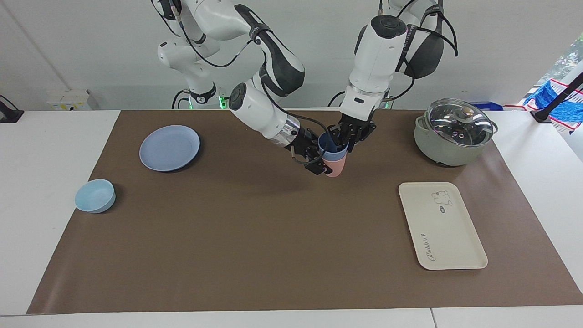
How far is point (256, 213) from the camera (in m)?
0.952
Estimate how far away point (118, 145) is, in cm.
111.3
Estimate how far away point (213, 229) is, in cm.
92.0
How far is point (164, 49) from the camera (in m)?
1.054
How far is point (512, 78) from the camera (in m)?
1.941
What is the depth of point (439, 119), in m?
1.078
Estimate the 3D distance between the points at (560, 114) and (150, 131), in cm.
287.2
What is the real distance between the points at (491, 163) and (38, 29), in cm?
231.9
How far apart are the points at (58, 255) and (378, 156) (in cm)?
113.2
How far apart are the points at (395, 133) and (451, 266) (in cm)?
54.5
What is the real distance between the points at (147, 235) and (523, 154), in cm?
145.2
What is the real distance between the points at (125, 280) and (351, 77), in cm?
84.2
